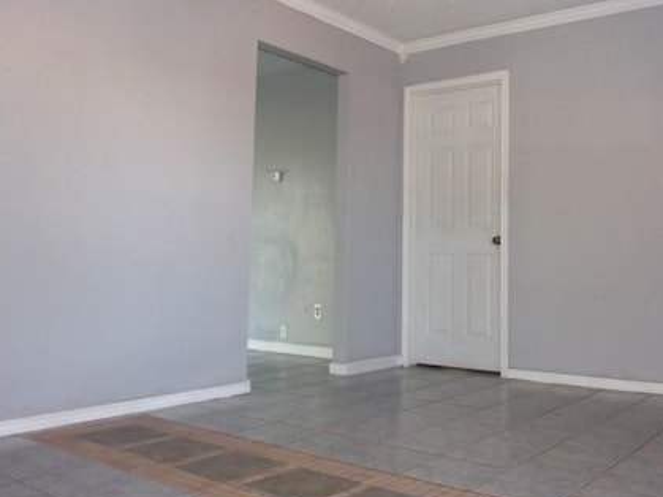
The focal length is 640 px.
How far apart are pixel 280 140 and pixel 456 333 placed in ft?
8.17

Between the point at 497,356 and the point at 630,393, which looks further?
the point at 497,356

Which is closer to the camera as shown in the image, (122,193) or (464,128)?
(122,193)

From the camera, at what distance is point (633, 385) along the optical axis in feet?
13.3

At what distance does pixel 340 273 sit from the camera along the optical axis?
15.8 ft

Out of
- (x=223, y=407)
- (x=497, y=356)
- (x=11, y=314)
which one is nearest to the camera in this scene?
(x=11, y=314)

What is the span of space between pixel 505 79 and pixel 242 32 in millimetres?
1962

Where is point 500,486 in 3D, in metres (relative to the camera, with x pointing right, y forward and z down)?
(0.61, 2.31, 0.85)

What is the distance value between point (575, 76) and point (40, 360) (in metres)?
3.69

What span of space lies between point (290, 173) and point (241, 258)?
2130mm

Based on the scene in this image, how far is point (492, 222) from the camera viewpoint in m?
4.76

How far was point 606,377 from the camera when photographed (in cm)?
415

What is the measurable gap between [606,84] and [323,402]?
280cm

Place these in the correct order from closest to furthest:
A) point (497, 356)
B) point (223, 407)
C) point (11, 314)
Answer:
point (11, 314) → point (223, 407) → point (497, 356)

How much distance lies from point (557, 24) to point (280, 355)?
352 cm

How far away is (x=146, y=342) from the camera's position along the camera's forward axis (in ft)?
11.6

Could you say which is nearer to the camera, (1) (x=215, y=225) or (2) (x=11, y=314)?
(2) (x=11, y=314)

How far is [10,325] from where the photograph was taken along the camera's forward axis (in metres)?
3.02

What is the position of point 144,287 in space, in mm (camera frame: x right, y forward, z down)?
(-973, 3514, 199)

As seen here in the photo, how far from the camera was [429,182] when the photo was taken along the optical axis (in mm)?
5119

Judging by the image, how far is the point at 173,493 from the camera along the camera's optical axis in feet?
7.57

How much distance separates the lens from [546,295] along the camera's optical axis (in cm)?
443

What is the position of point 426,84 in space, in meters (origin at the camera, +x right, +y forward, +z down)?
(0.77, 5.09, -1.32)
